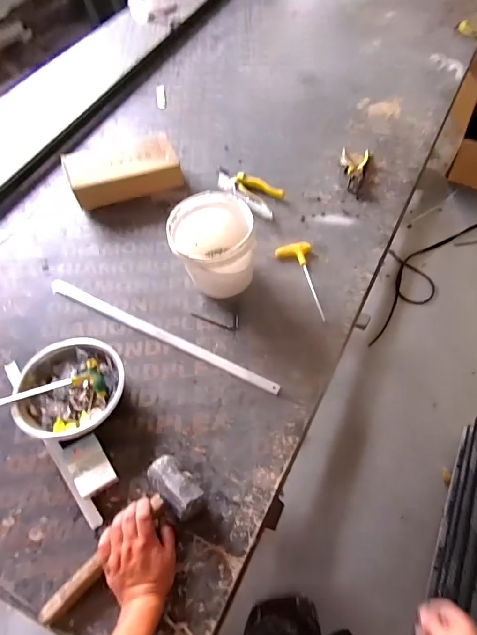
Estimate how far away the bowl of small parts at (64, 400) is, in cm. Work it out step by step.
Endpoints: (14, 390), (124, 390)
Real size ≈ 19.7 cm
Apparent size = 124 - 14 = 110 px
Focal length ≈ 370 px
Depth = focal length × real size / apparent size = 370 × 19.7 / 110 = 66.3 cm
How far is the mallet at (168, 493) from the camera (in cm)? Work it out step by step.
Endpoints: (40, 622), (188, 474)
Real size ≈ 32.1 cm
Apparent size = √((188 - 40)² + (622 - 474)²) = 209 px
Depth = focal length × real size / apparent size = 370 × 32.1 / 209 = 56.8 cm
